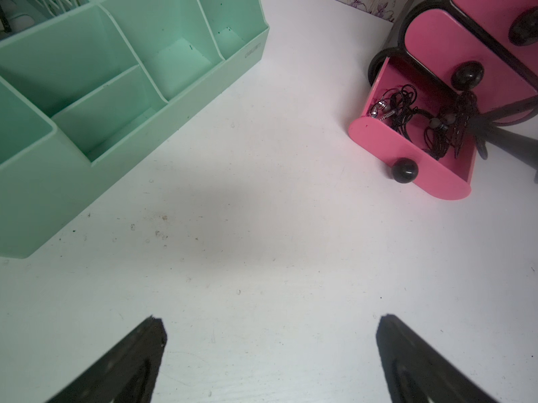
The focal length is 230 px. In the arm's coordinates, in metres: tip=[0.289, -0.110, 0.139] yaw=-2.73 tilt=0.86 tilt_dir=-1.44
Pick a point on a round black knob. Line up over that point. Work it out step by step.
Round black knob: pixel (405, 167)
Where the gripper would land: (232, 304)
Gap right in the image ≈ 0.207 m
Gap up in the image ≈ 0.146 m
Image right, in the arm's axes = (cos(yaw), sin(yaw)) = (cos(-2.73), sin(-2.73)) = (-0.916, -0.400)
Image up, in the arm's axes = (-sin(yaw), cos(yaw)) = (0.400, -0.916)
Move = gap right × image right + gap up × image up = 0.207 × (-0.916, -0.400) + 0.146 × (0.400, -0.916) = (-0.131, -0.217) m
Goal = tip + move = (0.289, -0.110) + (-0.131, -0.217) = (0.158, -0.327) m
Distance to move = √((-0.131)² + (-0.217)²) = 0.253 m
Lined up before moving (within 0.02 m)? 0.253 ≥ 0.02, so no
